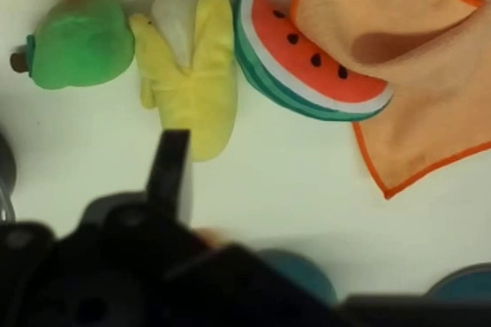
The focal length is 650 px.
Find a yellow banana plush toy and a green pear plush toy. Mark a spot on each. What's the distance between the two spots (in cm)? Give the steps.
Yellow banana plush toy: pixel (185, 38), depth ≈ 43.4 cm
Green pear plush toy: pixel (79, 51), depth ≈ 41.9 cm
Difference across the image ≈ 6.8 cm
Depth difference = 43.4 − 41.9 = 1.5 cm
Total distance = √(difference across the image² + depth difference²) = √(6.8² + 1.5²) = 7.0 cm
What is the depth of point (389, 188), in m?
0.524
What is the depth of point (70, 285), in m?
0.111
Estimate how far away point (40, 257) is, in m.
0.104
